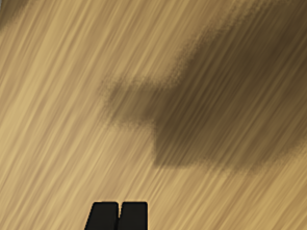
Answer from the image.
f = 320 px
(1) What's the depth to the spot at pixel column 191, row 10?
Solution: 14.2 centimeters
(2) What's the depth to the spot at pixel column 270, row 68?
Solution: 14.7 centimeters
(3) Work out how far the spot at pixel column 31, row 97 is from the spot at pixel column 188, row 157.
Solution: 7.9 centimeters
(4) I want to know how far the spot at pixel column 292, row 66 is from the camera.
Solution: 14.7 centimeters
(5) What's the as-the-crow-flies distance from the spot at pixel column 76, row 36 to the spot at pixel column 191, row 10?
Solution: 5.2 centimeters
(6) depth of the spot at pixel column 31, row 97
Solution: 15.1 centimeters
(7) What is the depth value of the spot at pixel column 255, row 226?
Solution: 16.4 centimeters
